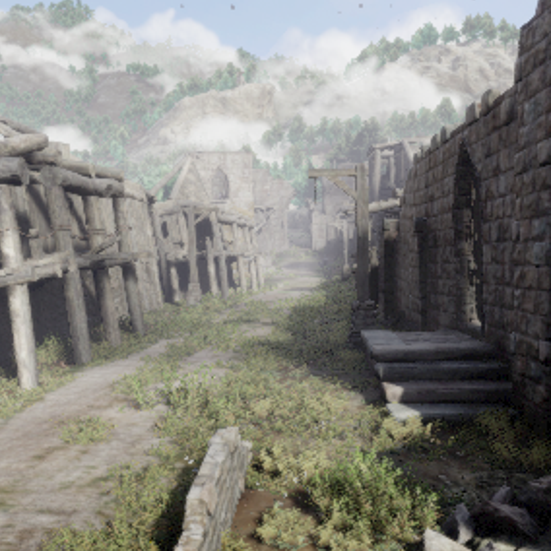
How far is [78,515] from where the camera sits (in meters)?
6.80

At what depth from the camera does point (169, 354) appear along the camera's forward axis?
15.4m

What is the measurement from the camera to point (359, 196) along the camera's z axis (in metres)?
16.3

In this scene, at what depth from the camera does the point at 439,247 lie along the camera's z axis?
16.4 meters

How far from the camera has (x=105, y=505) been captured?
7.01 meters

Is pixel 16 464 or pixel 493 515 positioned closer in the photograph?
pixel 493 515

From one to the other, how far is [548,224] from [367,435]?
4.06 meters

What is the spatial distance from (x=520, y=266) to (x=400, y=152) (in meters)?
42.9

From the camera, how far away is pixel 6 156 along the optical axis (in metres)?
13.6

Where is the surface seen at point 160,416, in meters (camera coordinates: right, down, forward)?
(-1.92, 2.37, 10.20)

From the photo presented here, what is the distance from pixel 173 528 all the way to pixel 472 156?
9961 mm

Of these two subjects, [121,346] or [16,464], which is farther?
[121,346]

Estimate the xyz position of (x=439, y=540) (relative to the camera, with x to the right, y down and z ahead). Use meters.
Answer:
(1.61, 2.62, 5.96)

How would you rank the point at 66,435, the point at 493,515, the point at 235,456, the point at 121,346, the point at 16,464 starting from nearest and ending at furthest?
the point at 493,515 < the point at 235,456 < the point at 16,464 < the point at 66,435 < the point at 121,346

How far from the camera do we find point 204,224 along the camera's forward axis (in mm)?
41095

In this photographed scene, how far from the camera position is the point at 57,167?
15.7m

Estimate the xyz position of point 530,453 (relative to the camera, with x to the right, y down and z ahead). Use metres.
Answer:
(3.60, 2.53, 8.61)

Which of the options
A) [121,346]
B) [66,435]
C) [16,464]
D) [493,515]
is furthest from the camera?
[121,346]

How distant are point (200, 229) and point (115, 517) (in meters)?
34.4

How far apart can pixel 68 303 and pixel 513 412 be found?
10619mm

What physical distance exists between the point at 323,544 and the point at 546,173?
603 cm

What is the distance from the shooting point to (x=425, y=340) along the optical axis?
1356 cm

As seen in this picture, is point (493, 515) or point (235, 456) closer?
point (493, 515)
